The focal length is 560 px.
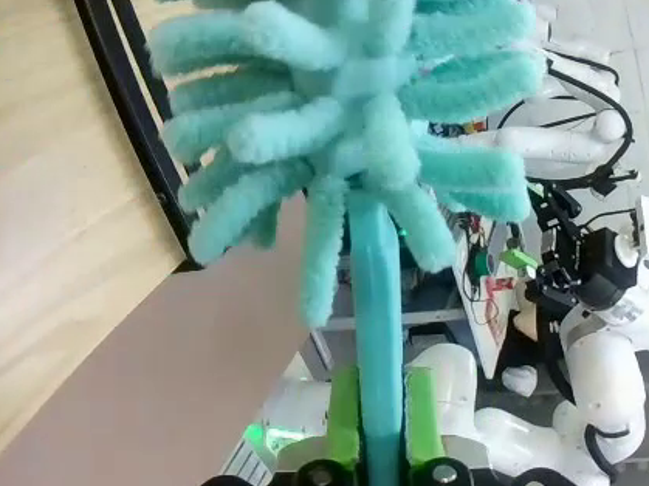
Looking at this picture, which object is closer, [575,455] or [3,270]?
[3,270]

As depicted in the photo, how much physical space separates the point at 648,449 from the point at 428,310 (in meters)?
1.850

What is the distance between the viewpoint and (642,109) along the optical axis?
295.1 centimetres

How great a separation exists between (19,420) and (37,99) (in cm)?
13.1

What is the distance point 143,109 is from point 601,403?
66.8 cm

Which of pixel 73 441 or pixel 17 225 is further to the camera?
pixel 73 441

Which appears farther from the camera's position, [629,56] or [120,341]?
[629,56]

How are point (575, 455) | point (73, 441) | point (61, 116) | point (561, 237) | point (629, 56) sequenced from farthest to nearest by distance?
point (629, 56)
point (575, 455)
point (561, 237)
point (73, 441)
point (61, 116)

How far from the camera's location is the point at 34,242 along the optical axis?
21.0 centimetres

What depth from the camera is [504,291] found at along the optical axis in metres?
2.291

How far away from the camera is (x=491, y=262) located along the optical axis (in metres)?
2.191

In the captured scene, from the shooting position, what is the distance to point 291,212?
0.975m

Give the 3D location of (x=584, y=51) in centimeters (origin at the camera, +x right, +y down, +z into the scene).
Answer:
(111.9, -85.4, 217.9)

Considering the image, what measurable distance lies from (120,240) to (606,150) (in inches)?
70.06

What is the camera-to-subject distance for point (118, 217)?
0.825 feet

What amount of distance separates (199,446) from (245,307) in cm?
22.2

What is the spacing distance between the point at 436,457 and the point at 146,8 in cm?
26.3

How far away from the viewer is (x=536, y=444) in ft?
3.055

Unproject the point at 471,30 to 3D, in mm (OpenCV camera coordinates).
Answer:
(26, -39, 94)

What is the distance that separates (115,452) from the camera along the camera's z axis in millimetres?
595

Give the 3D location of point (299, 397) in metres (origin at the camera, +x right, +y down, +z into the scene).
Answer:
(-0.050, 0.286, 1.020)

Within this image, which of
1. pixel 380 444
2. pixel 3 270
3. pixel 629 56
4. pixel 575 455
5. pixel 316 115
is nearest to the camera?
pixel 316 115

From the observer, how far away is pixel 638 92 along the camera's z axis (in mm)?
2910
